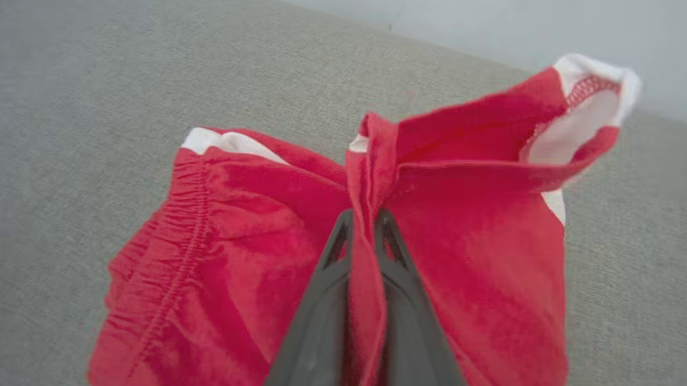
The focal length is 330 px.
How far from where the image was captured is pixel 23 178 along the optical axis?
0.224 metres

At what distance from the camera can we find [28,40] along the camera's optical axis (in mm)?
315

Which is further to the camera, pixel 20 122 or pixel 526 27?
pixel 526 27

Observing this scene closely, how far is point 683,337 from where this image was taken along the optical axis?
0.148m

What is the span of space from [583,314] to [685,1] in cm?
38.4

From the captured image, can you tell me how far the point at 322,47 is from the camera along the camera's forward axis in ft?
0.983

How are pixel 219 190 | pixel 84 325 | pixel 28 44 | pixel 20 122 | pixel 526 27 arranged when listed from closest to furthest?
pixel 219 190 → pixel 84 325 → pixel 20 122 → pixel 28 44 → pixel 526 27

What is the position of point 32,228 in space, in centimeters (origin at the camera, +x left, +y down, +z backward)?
(18.1, 2.1, -20.4)

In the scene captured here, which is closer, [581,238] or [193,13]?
[581,238]

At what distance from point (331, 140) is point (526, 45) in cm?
34.2

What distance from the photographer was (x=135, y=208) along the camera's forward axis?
0.678ft

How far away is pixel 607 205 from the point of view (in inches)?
7.66

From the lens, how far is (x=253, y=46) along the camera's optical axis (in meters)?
0.298

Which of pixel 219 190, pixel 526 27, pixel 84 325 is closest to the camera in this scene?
pixel 219 190

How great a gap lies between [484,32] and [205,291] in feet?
1.478

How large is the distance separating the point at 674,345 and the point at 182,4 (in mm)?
469

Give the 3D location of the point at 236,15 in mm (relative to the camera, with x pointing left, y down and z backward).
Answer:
(100, -169, -332)

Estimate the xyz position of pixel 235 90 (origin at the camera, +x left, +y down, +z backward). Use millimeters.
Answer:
(80, -77, -262)

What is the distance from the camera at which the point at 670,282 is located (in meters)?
0.164

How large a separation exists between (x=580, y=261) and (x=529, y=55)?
0.349m

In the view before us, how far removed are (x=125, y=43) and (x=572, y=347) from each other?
1.294 ft

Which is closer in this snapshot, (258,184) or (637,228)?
(258,184)

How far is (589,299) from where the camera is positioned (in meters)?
0.161
